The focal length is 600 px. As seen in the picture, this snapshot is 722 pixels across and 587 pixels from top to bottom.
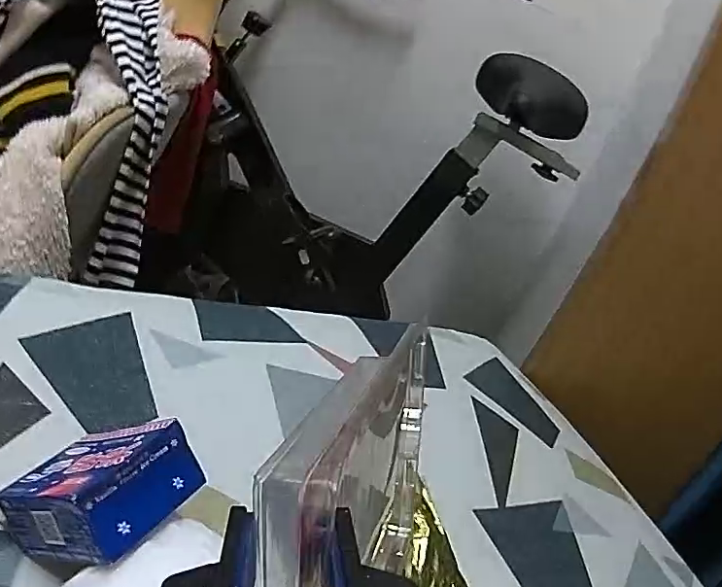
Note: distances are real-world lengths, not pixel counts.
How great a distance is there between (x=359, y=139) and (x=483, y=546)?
1.061 meters

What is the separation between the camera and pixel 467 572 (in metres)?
0.399

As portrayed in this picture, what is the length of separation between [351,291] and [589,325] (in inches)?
21.22

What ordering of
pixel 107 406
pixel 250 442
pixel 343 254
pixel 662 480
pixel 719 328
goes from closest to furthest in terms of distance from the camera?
pixel 107 406 → pixel 250 442 → pixel 719 328 → pixel 662 480 → pixel 343 254

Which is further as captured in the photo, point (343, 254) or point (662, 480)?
point (343, 254)

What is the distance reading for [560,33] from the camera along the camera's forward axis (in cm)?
114.2

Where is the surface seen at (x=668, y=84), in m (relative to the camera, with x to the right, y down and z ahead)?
(0.657, -0.456, 1.097)

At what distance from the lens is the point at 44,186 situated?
1.836 feet

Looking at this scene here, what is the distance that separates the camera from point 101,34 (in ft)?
2.239

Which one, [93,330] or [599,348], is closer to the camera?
[93,330]

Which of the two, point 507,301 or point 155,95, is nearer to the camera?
point 155,95

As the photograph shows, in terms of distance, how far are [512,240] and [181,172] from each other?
724 mm

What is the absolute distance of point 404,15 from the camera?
48.37 inches

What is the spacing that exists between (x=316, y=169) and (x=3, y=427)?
3.679ft

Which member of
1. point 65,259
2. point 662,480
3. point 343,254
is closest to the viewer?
point 65,259

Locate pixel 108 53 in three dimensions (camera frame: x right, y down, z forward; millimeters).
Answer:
(-308, -315, 671)

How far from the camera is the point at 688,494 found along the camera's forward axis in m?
0.714

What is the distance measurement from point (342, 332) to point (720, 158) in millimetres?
498

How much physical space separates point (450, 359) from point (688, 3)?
3.258 ft

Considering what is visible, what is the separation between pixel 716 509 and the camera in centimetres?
68.4

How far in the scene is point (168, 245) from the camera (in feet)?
3.408

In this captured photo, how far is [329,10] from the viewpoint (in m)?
1.269

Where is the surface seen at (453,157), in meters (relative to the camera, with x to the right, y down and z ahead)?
(0.164, -0.239, 1.027)
